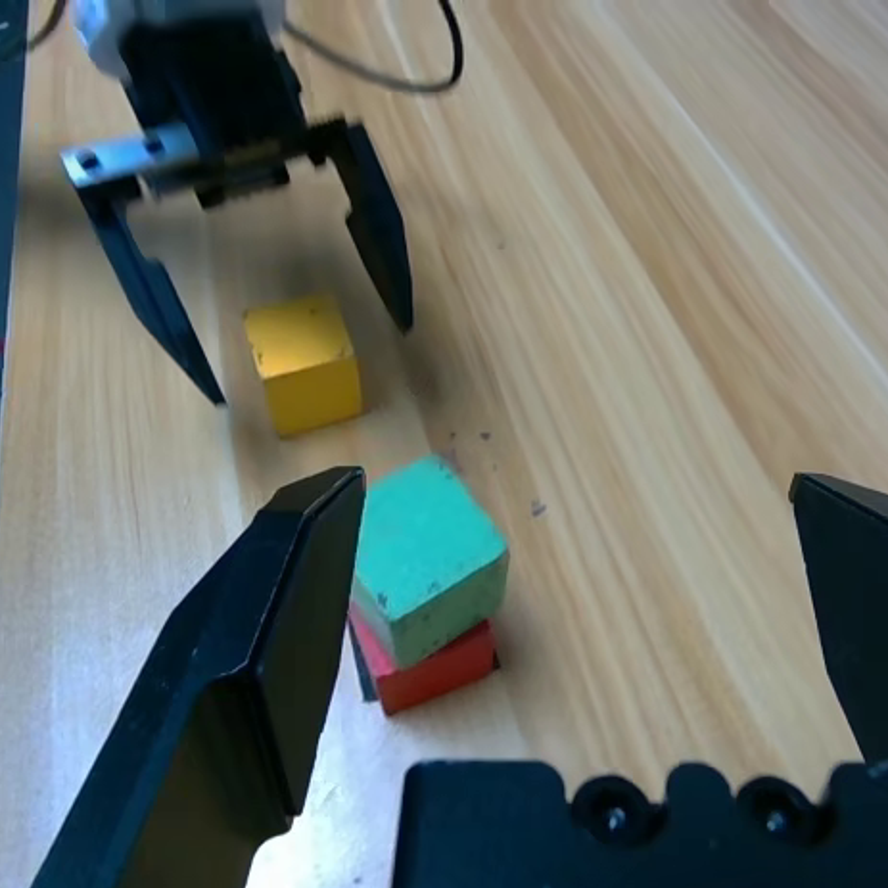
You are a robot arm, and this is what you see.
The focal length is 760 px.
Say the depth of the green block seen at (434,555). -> 22.2 centimeters.
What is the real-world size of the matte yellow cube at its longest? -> 5.5 centimeters.
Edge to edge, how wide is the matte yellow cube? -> 3.8 centimeters.
